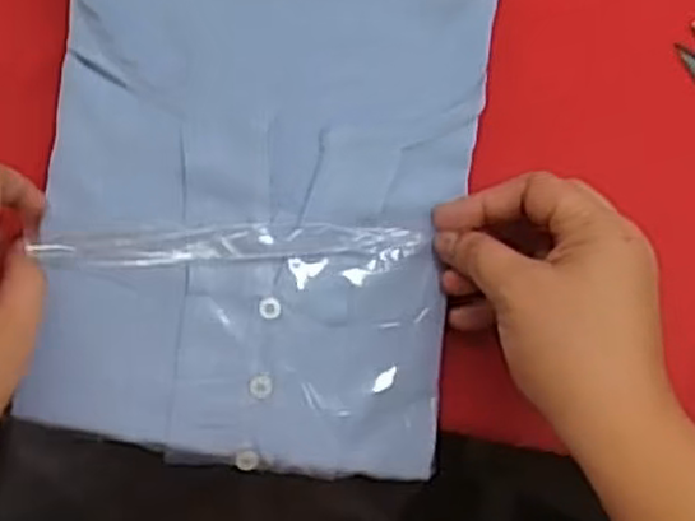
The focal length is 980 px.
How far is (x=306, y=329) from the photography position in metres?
0.465

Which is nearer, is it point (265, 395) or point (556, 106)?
point (265, 395)

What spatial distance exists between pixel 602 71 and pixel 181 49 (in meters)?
0.222

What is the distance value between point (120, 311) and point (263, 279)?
2.71 inches

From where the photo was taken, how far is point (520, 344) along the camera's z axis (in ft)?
1.406

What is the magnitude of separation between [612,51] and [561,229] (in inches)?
5.47

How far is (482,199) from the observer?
0.477m

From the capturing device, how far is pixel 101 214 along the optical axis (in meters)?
0.460

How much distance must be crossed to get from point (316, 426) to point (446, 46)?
198 millimetres

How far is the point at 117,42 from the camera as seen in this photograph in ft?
1.544

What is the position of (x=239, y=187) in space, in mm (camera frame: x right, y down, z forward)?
(-52, -35, 468)

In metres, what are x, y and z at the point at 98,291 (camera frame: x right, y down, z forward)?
(-0.116, 0.014, 0.452)

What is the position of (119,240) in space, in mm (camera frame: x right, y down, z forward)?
(-108, -10, 458)

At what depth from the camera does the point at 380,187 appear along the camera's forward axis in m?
0.482

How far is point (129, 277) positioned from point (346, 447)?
0.428ft

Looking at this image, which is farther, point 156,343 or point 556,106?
point 556,106

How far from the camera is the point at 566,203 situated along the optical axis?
0.451m

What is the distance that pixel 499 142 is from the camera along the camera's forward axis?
1.702 ft

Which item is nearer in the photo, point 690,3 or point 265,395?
point 265,395

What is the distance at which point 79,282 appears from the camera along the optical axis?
1.483 feet

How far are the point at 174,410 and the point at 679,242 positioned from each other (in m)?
0.269
